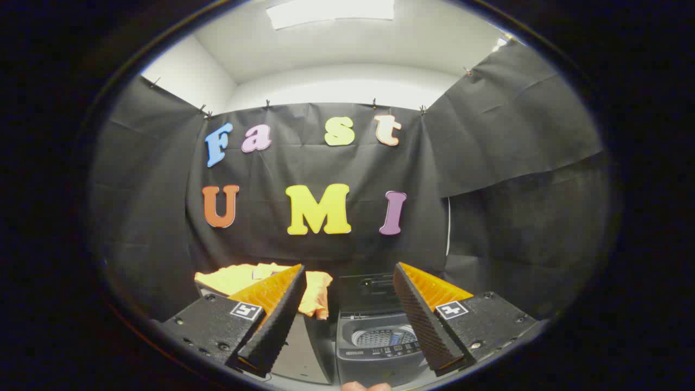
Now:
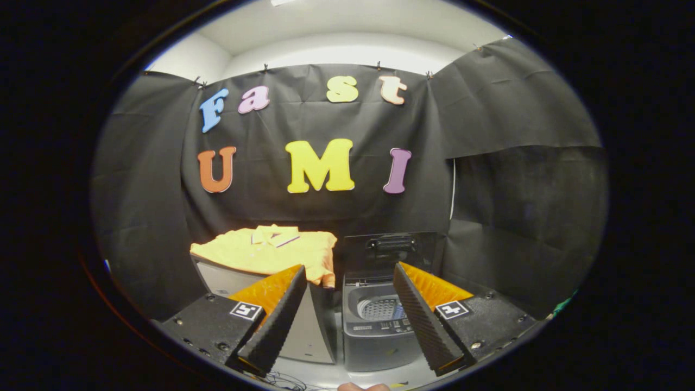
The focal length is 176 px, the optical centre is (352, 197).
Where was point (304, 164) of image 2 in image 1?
[303, 208]
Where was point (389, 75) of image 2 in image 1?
[383, 114]
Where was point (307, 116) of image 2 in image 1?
[306, 160]
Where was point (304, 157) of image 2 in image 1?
[303, 202]
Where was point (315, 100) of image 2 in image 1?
[314, 143]
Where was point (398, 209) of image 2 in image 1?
[394, 250]
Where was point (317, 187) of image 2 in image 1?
[315, 230]
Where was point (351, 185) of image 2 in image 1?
[347, 229]
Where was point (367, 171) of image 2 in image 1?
[363, 215]
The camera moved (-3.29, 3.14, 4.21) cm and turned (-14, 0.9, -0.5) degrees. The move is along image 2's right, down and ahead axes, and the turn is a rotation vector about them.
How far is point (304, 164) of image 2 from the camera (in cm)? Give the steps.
Match in image 1: (303, 208)
Lens distortion: too large to triangulate
Depth ~ 90.4 cm
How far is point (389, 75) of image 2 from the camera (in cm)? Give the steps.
Match in image 1: (383, 114)
Lens distortion: too large to triangulate
Depth ~ 85.8 cm
